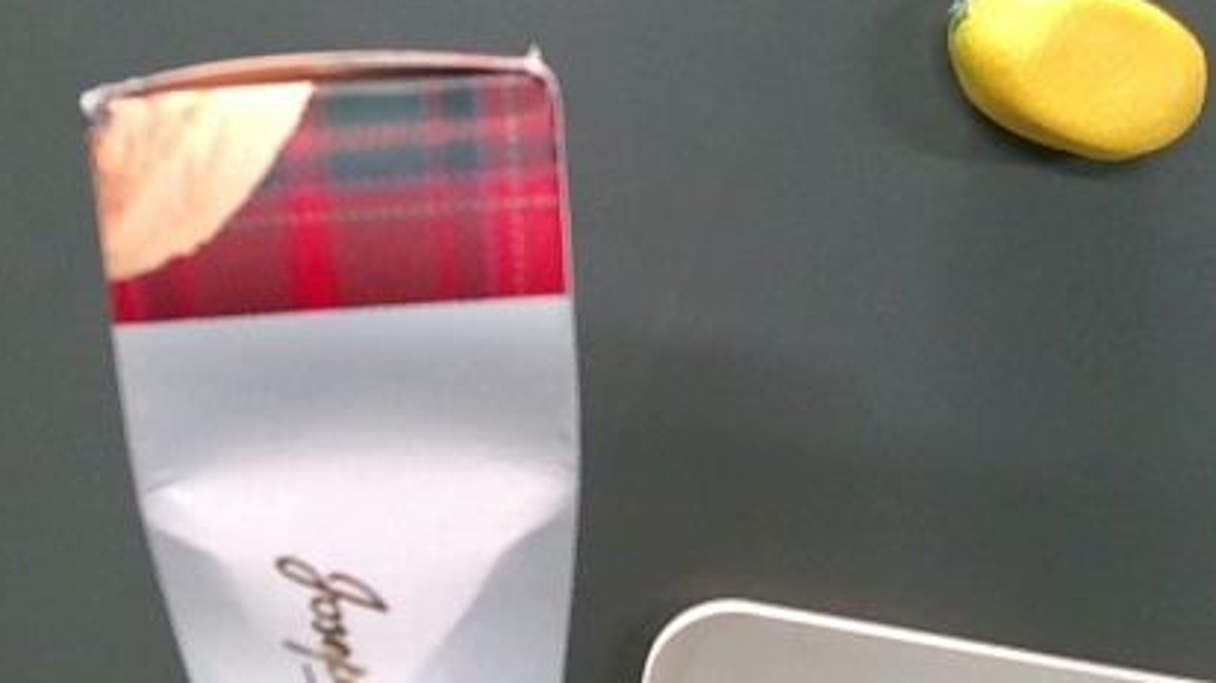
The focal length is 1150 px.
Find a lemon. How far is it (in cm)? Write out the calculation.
Position in the image: (1067, 57)
Opposite edges: (950, 22), (1199, 105)
Apparent size = sqrt((1199 - 950)^2 + (105 - 22)^2) = 262 px
Real size ≈ 8.5 cm
Depth = focal length * real size / apparent size = 1150 * 8.5 / 262 = 37.3 cm
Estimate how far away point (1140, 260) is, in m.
0.425
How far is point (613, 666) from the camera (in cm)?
48.1
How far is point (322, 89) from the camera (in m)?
0.094
